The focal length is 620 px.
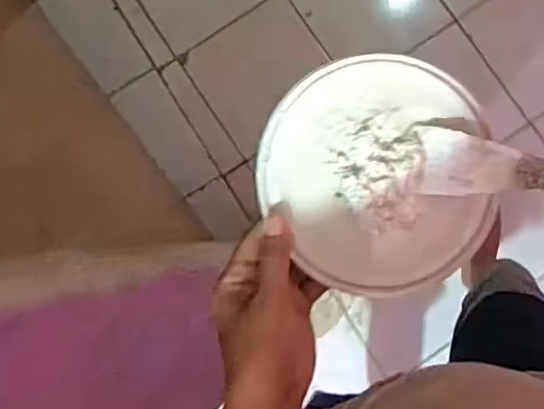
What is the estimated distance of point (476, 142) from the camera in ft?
1.40

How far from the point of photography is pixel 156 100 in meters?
1.55

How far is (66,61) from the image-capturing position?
52.39 inches

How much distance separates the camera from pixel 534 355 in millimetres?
792

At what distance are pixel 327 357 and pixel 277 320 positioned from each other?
3.446 feet

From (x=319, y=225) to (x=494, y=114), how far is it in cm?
103.2

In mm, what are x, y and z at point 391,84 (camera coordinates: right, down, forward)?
(94, -94, 467)

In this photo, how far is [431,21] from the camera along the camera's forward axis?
1.41 m

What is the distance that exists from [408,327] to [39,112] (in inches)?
34.66

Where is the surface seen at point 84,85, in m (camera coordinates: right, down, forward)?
(-0.360, -0.241, 1.300)

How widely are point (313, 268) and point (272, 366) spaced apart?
0.245 feet

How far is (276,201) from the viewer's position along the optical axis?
48.1cm

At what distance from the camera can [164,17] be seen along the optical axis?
5.086 feet

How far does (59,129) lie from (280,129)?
2.493ft

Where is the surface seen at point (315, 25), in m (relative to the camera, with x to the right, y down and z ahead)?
(0.111, -0.438, 1.488)

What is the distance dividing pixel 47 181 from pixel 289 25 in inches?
27.44

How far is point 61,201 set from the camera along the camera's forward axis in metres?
1.12

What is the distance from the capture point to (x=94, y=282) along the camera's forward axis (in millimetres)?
624
